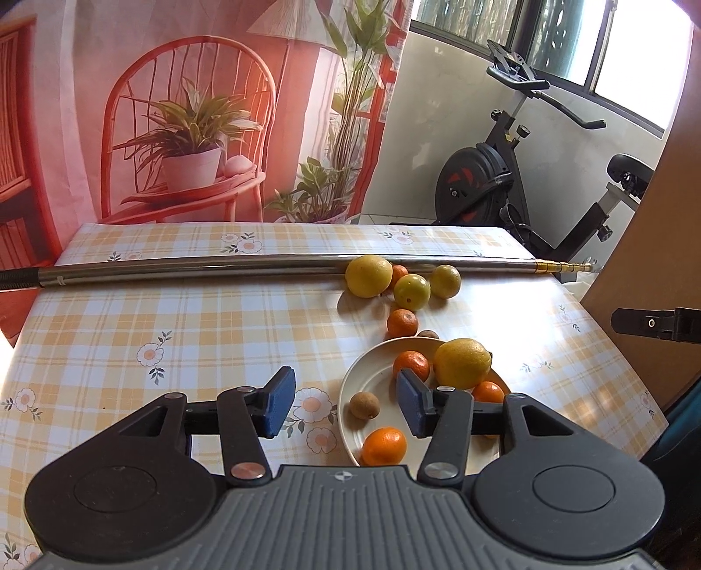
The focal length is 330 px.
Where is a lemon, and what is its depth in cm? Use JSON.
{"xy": [368, 274], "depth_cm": 40.0}
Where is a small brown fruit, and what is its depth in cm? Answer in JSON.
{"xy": [363, 404], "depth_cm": 28.5}
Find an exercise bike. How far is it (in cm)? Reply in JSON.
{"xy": [480, 187], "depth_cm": 122.0}
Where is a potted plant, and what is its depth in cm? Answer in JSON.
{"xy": [191, 135], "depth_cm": 54.8}
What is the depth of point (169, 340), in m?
0.32
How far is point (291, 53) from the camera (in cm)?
58.7
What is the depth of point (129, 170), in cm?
49.0
